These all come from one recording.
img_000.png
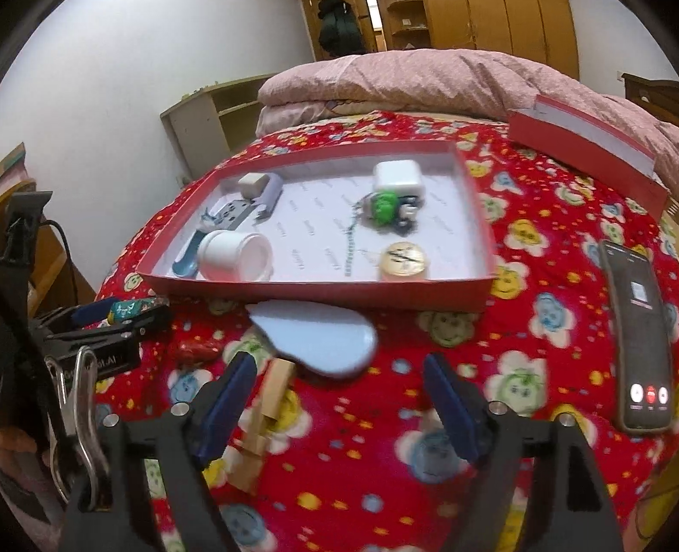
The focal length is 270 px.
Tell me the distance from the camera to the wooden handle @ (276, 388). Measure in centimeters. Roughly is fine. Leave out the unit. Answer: 13
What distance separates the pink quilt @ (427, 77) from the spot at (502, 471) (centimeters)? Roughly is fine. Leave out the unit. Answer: 80
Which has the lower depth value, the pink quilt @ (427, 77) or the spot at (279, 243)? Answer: spot at (279, 243)
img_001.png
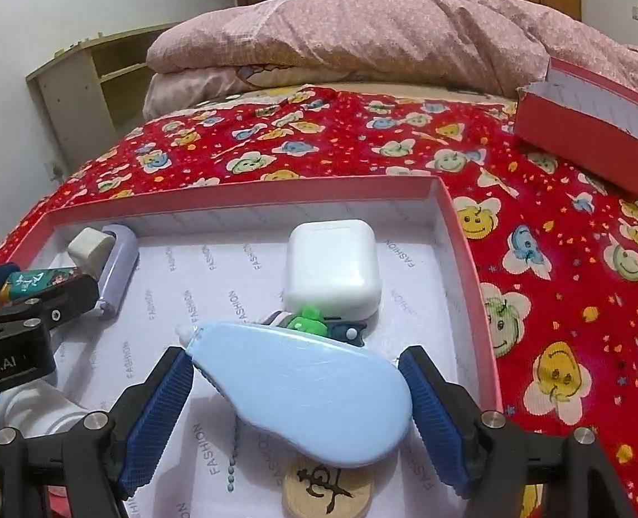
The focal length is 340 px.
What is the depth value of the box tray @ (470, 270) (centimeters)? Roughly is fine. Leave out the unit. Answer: 13
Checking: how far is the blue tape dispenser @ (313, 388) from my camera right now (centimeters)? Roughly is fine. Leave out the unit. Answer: 10
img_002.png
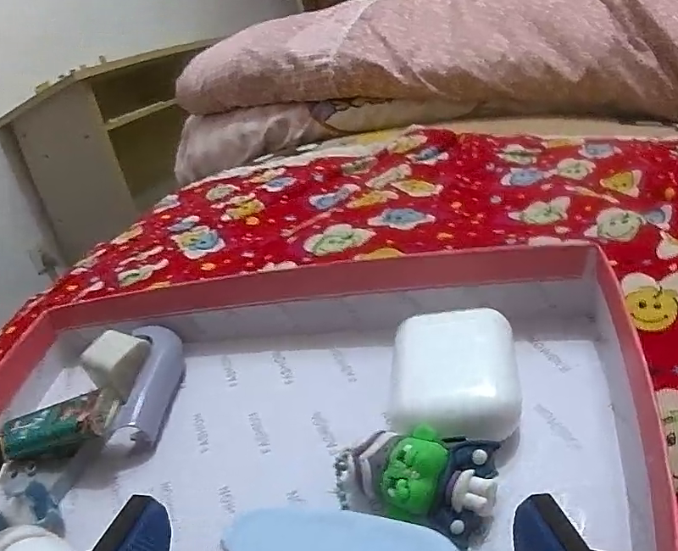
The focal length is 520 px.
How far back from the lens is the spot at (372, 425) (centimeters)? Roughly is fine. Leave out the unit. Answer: 18
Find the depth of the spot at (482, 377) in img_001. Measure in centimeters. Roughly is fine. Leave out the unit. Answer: 10
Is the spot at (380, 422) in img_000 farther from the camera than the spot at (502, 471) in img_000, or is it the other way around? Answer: spot at (380, 422) in img_000
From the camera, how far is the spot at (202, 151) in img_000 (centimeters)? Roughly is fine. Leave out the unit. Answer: 124
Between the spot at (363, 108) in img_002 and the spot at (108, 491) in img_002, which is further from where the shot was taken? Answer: spot at (363, 108) in img_002
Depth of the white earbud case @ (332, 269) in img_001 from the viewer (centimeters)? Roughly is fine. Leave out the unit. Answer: 15
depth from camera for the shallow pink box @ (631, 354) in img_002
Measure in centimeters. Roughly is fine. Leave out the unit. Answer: 14
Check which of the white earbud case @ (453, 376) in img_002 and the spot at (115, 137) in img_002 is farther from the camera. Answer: spot at (115, 137) in img_002
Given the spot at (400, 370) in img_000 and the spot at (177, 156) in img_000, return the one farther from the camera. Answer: spot at (177, 156) in img_000
